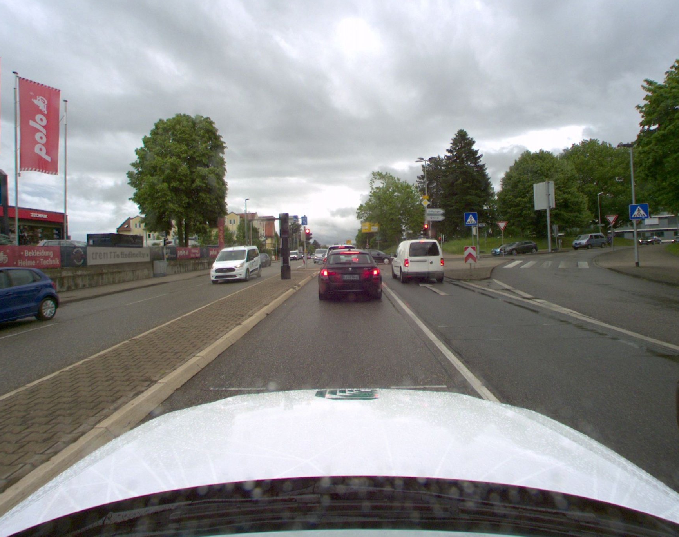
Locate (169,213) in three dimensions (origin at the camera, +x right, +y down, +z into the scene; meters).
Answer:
(-17.77, -5.79, 39.68)

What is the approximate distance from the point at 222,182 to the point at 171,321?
41225 millimetres

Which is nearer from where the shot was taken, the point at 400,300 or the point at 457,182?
the point at 400,300

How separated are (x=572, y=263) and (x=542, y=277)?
994cm

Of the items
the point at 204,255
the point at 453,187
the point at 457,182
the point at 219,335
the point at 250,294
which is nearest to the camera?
the point at 219,335

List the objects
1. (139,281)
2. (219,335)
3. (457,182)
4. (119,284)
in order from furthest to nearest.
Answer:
(457,182) > (139,281) > (119,284) > (219,335)

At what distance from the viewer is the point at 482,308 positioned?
9.06 metres

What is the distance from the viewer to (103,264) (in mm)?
20276

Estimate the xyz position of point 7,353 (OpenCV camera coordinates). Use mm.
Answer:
(-5462, 1358, 6394)

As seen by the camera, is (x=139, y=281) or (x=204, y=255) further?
(x=204, y=255)

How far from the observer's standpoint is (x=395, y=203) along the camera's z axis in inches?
2453

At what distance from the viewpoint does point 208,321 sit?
7.49 meters

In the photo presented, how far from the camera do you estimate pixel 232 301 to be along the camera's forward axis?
10511 millimetres

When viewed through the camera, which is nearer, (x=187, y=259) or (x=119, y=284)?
(x=119, y=284)

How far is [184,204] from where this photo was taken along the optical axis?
40.9 meters

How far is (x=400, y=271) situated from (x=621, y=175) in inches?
2638

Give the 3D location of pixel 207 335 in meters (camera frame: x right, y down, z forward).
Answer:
(-2.16, 1.08, 6.37)

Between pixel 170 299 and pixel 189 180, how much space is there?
106ft

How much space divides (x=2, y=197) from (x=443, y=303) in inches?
1557

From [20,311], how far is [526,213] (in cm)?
5851

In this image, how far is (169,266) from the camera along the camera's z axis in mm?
27780

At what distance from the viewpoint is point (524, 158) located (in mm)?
57641

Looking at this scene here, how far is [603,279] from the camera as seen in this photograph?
48.8 ft
